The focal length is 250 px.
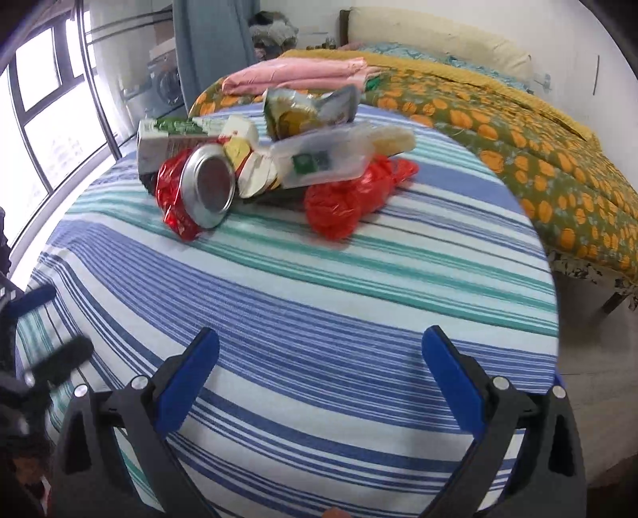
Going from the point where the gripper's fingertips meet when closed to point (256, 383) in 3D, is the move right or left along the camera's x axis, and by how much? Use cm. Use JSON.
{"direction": "left", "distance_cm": 3.2}

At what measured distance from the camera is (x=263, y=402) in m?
0.104

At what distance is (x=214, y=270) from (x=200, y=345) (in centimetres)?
7.3

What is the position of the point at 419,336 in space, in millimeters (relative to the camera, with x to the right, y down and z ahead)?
(55, 40, 123)

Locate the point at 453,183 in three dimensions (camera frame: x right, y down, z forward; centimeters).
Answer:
(14.1, -8.3, 21.8)

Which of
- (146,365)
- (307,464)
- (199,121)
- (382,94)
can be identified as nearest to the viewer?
(307,464)

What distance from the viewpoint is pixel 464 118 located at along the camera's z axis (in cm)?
35.5

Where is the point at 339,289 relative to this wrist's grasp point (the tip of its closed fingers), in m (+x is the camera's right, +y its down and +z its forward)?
(0.011, -0.021, 0.015)

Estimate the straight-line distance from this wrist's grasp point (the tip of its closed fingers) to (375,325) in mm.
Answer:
30

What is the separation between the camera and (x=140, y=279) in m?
0.154

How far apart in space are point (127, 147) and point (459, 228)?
1.887 m

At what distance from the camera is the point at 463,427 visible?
60 millimetres

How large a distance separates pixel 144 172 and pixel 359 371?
23.4 cm

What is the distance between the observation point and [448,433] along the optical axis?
8.7 cm

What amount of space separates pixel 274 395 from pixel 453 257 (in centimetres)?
14.5

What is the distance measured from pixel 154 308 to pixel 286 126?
0.647 feet

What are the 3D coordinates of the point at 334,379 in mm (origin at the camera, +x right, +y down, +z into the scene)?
(8, 57, 111)

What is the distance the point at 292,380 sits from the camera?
0.111 metres

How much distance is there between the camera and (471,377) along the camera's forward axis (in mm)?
67

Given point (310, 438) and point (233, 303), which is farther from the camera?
point (233, 303)

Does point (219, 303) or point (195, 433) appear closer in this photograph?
point (195, 433)

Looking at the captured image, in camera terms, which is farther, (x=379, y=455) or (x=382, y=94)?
(x=382, y=94)

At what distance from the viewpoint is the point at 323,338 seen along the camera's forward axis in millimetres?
126

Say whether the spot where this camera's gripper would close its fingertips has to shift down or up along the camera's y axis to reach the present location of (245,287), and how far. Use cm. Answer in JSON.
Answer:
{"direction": "up", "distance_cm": 2.2}

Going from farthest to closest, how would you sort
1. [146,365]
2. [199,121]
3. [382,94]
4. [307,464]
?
[382,94] > [199,121] > [146,365] > [307,464]

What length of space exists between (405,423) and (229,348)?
99mm

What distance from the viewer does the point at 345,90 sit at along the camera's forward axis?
17.9 cm
